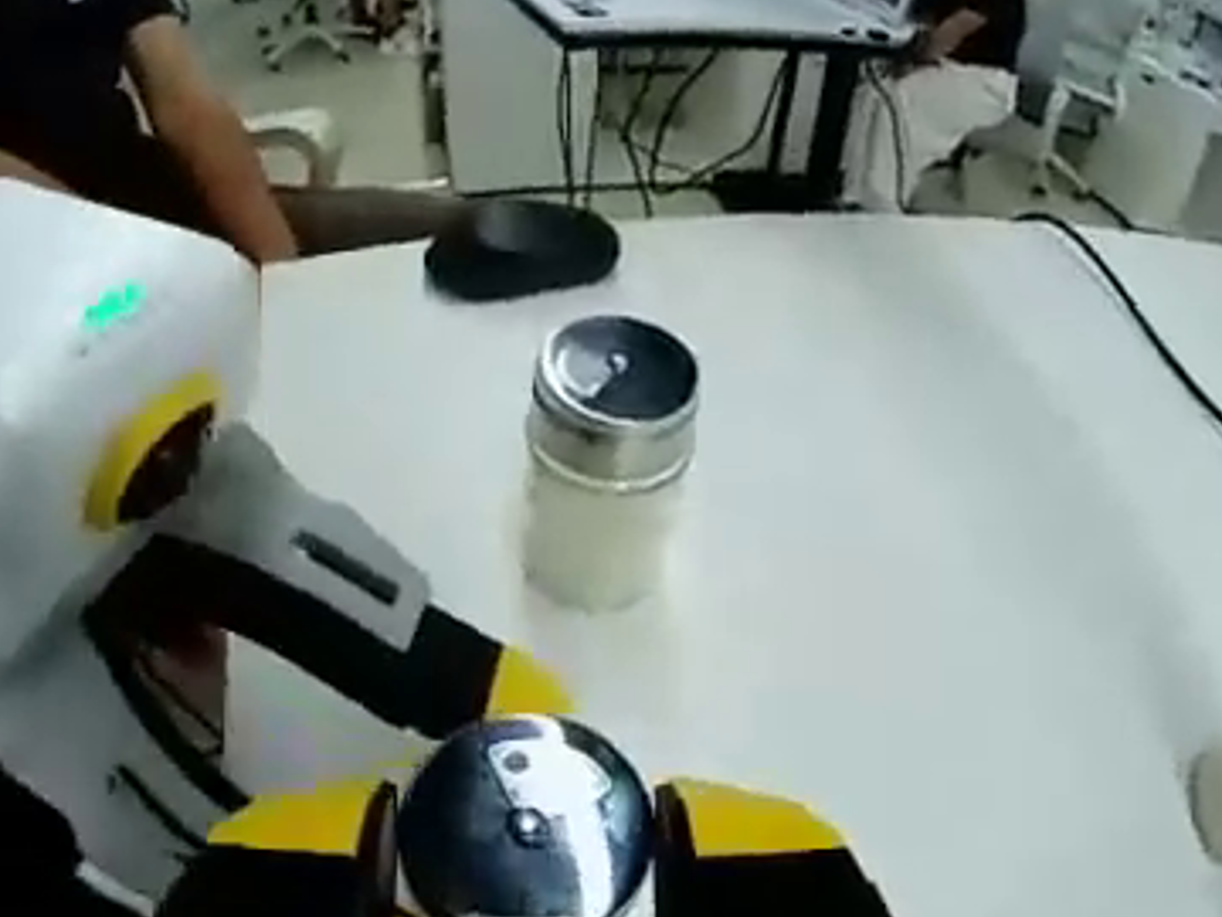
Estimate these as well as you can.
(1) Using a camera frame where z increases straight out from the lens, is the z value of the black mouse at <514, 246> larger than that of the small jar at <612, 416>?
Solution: yes
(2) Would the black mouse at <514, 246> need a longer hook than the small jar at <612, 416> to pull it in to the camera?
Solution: yes
